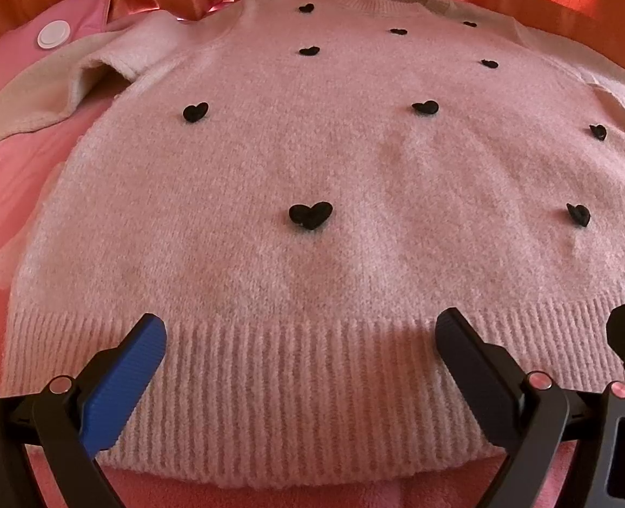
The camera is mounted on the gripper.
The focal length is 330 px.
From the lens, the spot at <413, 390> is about 98 millimeters away.
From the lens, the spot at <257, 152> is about 166 millimeters away.
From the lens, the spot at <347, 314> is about 114 millimeters away.
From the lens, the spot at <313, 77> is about 212 millimeters away.
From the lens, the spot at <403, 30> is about 274 millimeters away.
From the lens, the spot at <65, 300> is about 116 millimeters away.
